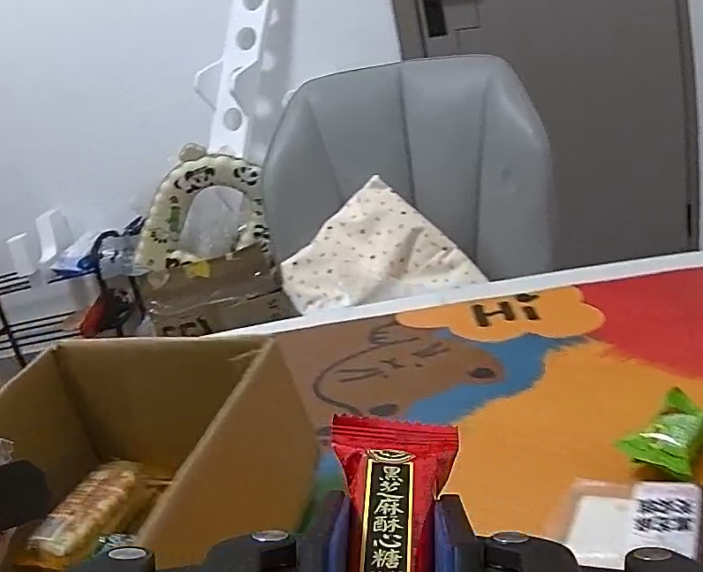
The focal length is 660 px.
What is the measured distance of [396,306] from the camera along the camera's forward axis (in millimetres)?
571

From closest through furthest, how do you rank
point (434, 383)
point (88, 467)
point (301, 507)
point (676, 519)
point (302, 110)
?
1. point (676, 519)
2. point (301, 507)
3. point (88, 467)
4. point (434, 383)
5. point (302, 110)

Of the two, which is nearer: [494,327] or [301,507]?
[301,507]

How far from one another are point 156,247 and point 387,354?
1.358 m

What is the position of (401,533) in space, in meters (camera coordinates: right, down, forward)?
(0.009, 0.048, 0.123)

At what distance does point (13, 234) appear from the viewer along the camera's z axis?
2.130 m

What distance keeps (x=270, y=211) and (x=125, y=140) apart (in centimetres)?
113.3

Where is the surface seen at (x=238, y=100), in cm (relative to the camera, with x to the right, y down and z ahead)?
(-31.2, -51.2, 176.2)

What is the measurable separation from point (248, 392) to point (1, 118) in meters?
2.133

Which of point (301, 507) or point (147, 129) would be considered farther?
point (147, 129)

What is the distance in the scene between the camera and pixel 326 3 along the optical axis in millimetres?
1793

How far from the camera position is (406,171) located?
1.098m

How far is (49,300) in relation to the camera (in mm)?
2201

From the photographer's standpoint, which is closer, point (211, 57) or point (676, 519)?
point (676, 519)

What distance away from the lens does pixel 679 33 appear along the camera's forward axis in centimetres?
172.2

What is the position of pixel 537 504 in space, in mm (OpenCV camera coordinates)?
(95, 111, 316)

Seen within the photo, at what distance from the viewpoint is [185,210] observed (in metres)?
1.685

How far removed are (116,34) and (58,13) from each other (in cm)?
22.3

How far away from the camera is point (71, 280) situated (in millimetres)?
2153

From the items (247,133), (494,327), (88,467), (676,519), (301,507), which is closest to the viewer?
(676,519)

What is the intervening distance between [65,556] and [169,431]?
3.75 inches

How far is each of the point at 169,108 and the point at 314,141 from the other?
103.4 cm

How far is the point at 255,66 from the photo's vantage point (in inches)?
69.08
